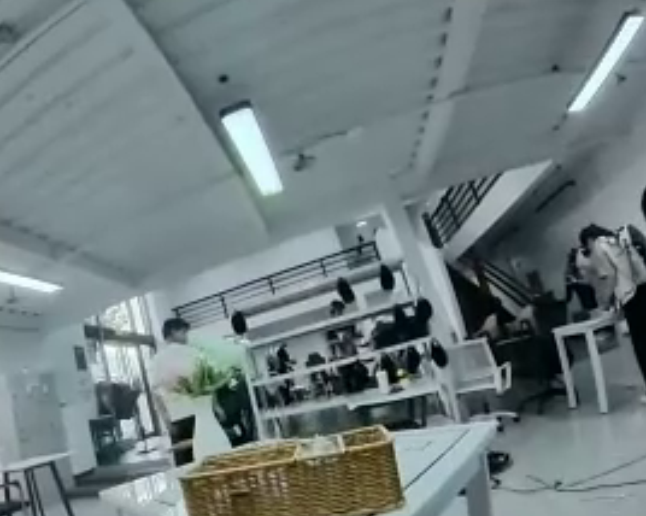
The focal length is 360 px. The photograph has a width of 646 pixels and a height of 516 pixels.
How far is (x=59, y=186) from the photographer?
98.14 inches

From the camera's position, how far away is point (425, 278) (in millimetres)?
4453

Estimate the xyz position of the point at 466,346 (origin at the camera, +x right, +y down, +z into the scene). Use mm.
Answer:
(1402, 769, 3674)

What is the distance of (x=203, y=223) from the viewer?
4.14m

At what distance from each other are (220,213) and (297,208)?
108.6cm

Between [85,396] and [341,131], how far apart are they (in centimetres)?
479.2

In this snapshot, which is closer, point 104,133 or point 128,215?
point 104,133

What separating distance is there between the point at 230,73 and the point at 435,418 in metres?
3.72

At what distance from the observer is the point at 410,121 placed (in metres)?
3.90

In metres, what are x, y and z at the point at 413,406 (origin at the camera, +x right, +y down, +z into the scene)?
(0.889, 1.285, 3.370)

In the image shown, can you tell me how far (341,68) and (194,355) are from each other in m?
2.65

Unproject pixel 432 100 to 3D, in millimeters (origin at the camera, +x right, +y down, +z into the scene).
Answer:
(1041, -1414, 3573)

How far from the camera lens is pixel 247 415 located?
4110mm

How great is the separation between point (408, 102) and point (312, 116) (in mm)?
934

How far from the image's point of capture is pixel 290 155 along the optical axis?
11.755 ft

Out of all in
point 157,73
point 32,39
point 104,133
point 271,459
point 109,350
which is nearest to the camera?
point 271,459

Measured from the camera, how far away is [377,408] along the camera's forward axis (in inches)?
130.04

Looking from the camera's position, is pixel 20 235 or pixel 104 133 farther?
pixel 20 235

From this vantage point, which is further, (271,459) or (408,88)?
(408,88)

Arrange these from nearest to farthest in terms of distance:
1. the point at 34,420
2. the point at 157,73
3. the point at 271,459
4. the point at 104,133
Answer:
the point at 271,459, the point at 157,73, the point at 104,133, the point at 34,420

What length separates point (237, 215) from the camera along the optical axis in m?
4.31

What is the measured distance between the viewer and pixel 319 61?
2.71 meters

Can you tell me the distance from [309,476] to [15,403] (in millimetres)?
4692
